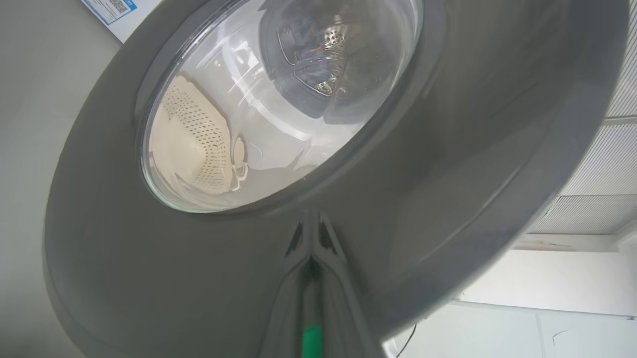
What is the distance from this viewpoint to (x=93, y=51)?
0.465 meters

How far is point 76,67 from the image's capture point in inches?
17.19

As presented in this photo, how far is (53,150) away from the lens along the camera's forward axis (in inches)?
15.71

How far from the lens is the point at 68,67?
424 millimetres

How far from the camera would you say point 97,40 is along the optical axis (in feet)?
1.550
